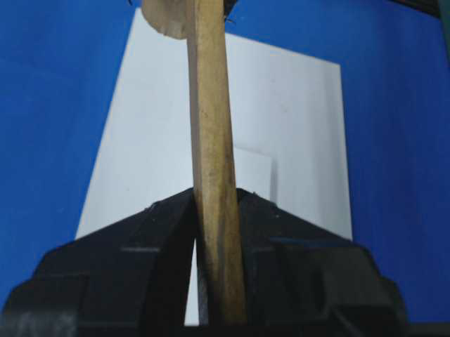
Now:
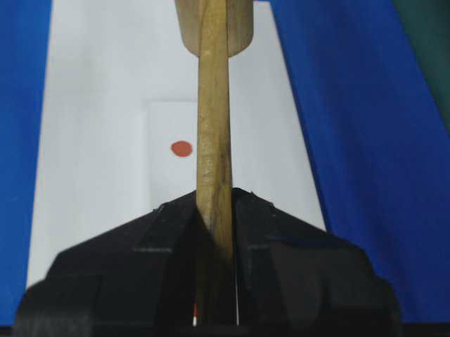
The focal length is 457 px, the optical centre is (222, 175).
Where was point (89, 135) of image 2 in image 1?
[140, 157]
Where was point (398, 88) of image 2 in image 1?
[444, 173]
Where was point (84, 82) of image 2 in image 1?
[143, 100]
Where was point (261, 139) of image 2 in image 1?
[306, 197]
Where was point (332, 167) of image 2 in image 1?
[370, 241]
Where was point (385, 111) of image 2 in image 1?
[429, 194]
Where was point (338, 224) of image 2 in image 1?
hidden
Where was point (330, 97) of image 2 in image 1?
[378, 168]
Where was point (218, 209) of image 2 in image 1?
moved
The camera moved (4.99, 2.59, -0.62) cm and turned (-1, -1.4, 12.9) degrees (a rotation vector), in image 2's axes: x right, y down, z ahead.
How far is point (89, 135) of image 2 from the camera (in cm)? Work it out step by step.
Match in image 1: (140, 157)
Lens distortion: small
Without the rotation = (140, 157) rotated by (1, 1.4, -12.9) degrees = (149, 167)
Shift in x = 149 - 89 = 60 px
Pixels from centre = 149 - 222 = -73 px
Depth = (focal length × move right - pixels from centre × move ahead) / shift = (457 × 4.99 - (-73) × (-0.62)) / 60 = (2280.43 - 45.26) / 60 = 2235.17 / 60 = 37.3 cm
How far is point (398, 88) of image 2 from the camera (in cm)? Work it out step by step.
Match in image 1: (444, 173)
Lens distortion: small
Without the rotation = (444, 173) rotated by (1, 1.4, -12.9) degrees = (451, 114)
Shift in x = 451 - 398 = 53 px
Pixels from centre = 451 - 222 = 229 px
Depth = (focal length × move right - pixels from centre × move ahead) / shift = (457 × 4.99 - 229 × (-0.62)) / 53 = (2280.43 - (-141.98)) / 53 = 2422.41 / 53 = 45.7 cm
